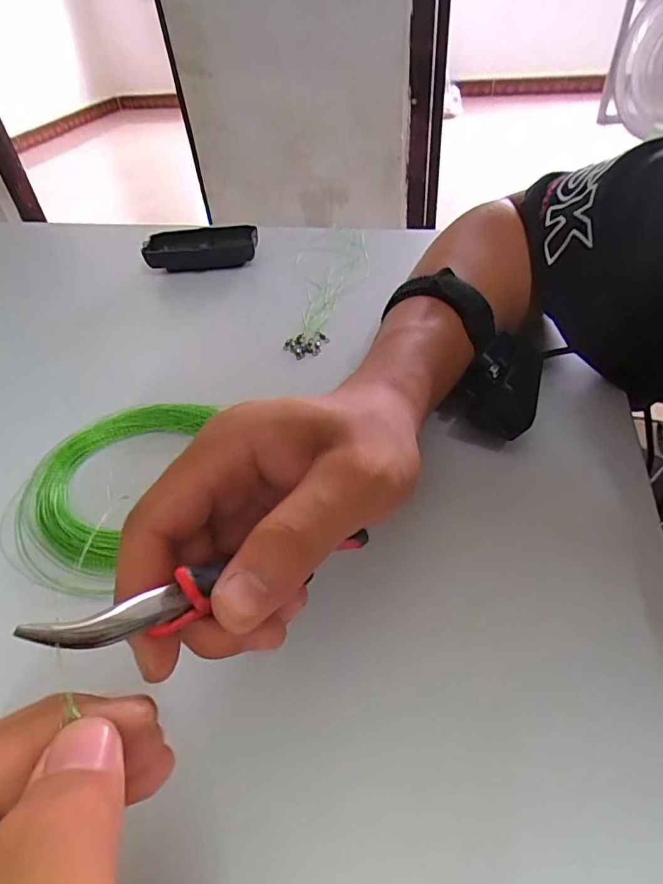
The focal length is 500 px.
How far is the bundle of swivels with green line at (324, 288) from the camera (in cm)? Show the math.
Edge pixels: (352, 230), (283, 350)
True span ≈ 12.8 cm
Apparent span = √((352 - 283)² + (350 - 230)²) = 138 px
Distance = focal length × true span / apparent span = 500 × 12.8 / 138 = 46.4 cm
